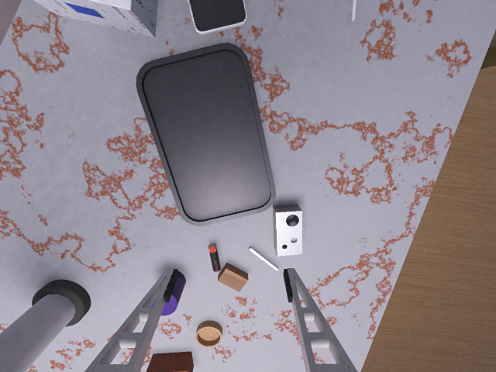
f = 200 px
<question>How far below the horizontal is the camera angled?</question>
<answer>About 75 degrees.</answer>
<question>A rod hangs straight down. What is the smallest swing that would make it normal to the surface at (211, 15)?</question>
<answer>About 0 degrees.</answer>
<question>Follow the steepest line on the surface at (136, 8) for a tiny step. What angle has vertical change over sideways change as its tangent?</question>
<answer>About 90 degrees.</answer>
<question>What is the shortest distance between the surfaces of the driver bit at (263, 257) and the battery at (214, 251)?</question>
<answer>About 0.06 m.</answer>
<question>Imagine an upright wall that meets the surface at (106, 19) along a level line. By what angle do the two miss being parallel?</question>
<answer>About 0 degrees.</answer>
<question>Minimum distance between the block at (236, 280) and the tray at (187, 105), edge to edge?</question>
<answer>About 0.09 m.</answer>
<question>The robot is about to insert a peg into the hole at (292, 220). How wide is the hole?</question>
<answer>About 0.02 m.</answer>
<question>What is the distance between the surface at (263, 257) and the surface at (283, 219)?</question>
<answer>About 0.09 m.</answer>
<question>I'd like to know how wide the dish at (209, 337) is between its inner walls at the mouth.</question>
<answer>About 0.05 m.</answer>
